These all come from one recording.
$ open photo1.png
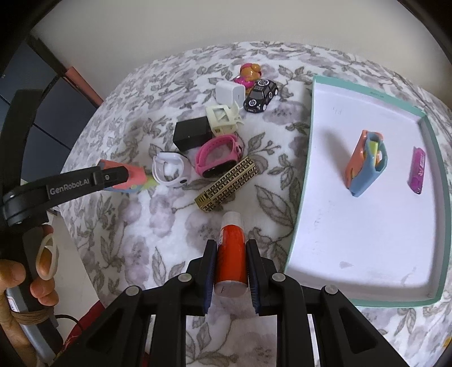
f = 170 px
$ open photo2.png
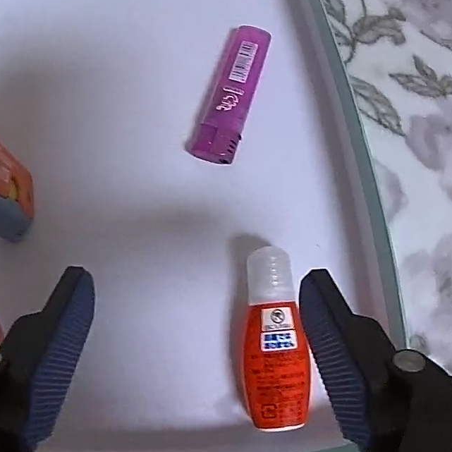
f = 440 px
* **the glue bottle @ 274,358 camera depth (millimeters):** 152
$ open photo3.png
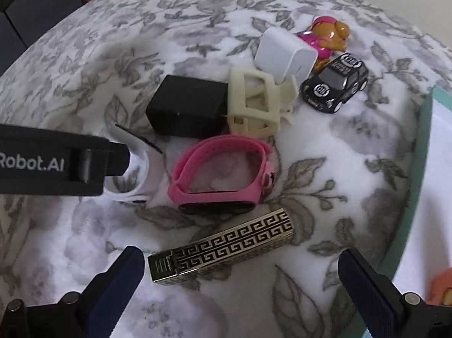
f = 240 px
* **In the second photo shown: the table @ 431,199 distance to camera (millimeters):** 195
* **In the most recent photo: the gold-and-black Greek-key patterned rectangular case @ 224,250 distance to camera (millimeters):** 114
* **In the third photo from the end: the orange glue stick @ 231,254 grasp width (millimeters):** 18
